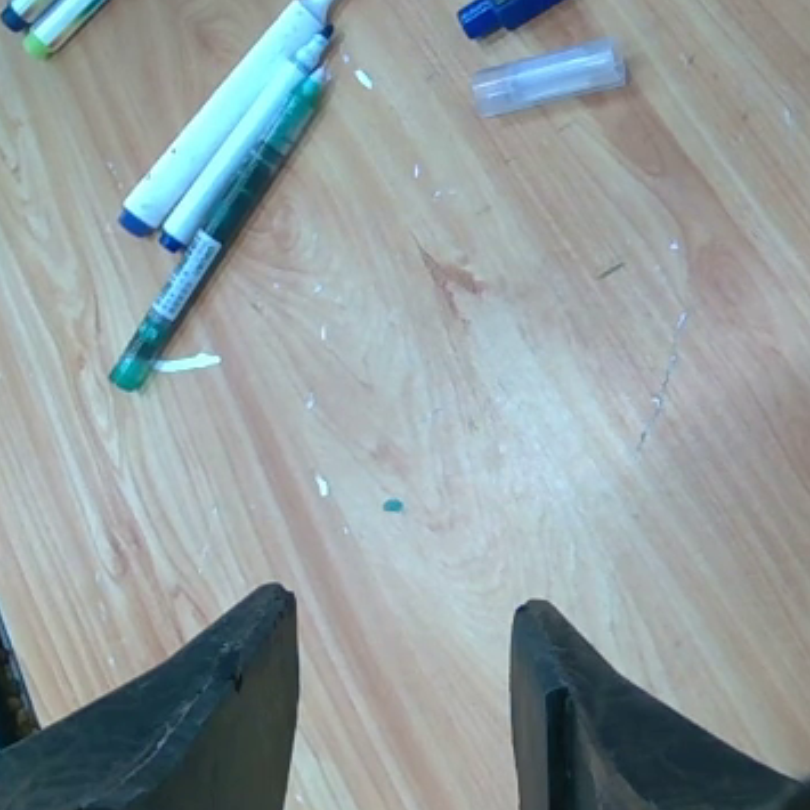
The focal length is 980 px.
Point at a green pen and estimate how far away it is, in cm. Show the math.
Location: (204, 252)
Opposite edges: (121, 386), (323, 68)
Apparent span = sqrt((323 - 121)^2 + (386 - 68)^2) = 377 px
Physical span: about 12.0 cm
Depth = focal length * physical span / apparent span = 980 * 12.0 / 377 = 31.2 cm
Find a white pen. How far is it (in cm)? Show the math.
Location: (290, 69)
Opposite edges: (167, 245), (319, 34)
Apparent span = sqrt((319 - 167)^2 + (245 - 34)^2) = 260 px
Physical span: about 8.1 cm
Depth = focal length * physical span / apparent span = 980 * 8.1 / 260 = 30.5 cm
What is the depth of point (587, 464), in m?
0.256
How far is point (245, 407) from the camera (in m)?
0.308
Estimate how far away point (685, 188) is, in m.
0.251
